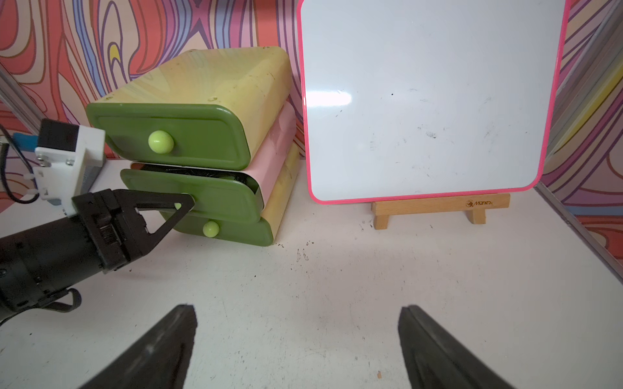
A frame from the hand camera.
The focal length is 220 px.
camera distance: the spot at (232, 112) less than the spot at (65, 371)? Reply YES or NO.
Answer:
YES
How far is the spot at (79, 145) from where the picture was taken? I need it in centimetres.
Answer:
Close to 21.4cm.
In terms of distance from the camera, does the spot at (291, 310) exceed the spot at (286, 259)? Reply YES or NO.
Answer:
NO
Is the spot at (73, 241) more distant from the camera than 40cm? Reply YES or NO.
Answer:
NO
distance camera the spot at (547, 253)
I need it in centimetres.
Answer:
Depth: 31.5cm.
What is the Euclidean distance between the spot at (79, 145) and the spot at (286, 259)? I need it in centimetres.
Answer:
roughly 27.5cm
